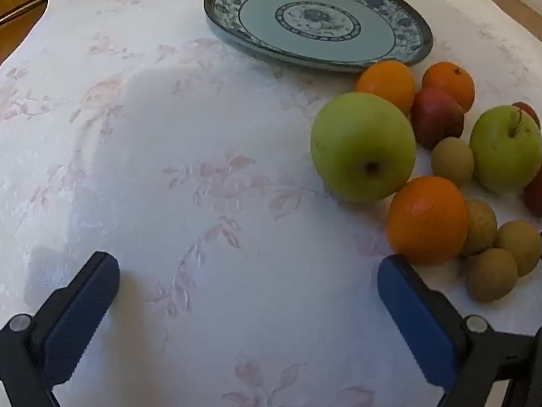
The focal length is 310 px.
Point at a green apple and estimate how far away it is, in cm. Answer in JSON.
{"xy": [363, 142], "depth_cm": 10.3}
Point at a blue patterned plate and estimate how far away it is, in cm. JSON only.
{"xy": [315, 18], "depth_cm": 22.0}
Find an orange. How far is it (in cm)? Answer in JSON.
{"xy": [428, 218], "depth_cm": 9.3}
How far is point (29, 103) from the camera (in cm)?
17.1
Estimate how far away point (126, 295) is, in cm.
10.7
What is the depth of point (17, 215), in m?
0.124
